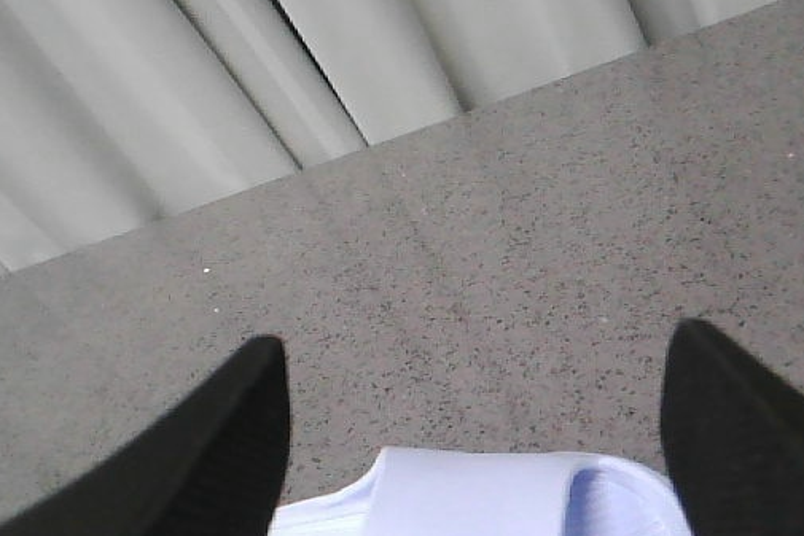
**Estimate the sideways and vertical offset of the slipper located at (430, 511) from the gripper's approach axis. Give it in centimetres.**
Move the gripper 1.6 centimetres left and 15.1 centimetres down.

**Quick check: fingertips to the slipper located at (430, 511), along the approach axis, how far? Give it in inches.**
It's 5.2 inches.

